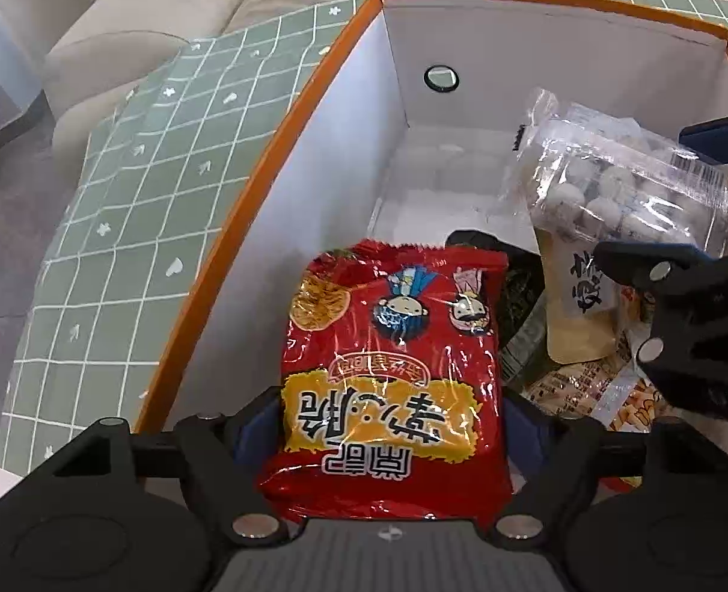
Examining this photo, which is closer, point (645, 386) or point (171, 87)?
point (645, 386)

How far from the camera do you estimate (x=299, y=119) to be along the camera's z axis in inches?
6.87

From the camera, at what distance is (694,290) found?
8.4 centimetres

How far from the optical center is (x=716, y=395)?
0.068m

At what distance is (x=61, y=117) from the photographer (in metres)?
0.553

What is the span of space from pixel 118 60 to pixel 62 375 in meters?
0.462

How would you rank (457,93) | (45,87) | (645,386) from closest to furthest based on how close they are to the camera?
(645,386)
(457,93)
(45,87)

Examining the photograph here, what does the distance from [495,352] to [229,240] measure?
0.096 metres

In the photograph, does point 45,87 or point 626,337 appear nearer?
point 626,337

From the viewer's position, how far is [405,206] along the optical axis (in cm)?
27.7

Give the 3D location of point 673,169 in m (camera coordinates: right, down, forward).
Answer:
(0.118, -0.048, 0.137)

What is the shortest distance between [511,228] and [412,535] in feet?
0.733

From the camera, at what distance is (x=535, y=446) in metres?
0.103

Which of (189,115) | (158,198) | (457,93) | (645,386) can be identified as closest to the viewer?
(645,386)

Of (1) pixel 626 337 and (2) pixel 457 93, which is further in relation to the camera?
(2) pixel 457 93

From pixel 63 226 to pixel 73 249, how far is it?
0.049m

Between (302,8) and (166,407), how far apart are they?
0.512m

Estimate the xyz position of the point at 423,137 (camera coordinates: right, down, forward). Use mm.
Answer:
(41, -111, 300)

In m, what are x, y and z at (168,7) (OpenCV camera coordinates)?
(-0.292, -0.415, 0.510)

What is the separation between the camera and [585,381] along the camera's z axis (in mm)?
157

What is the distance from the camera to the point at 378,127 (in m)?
0.258

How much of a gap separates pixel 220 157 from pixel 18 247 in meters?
1.236

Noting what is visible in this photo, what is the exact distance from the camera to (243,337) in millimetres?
165
